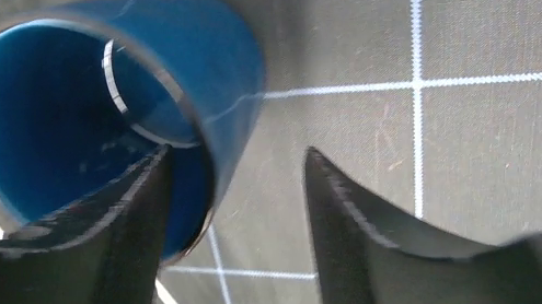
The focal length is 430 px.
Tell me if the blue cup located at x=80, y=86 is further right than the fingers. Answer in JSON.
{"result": false}
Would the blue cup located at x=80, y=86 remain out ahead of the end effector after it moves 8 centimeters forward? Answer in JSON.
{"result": false}
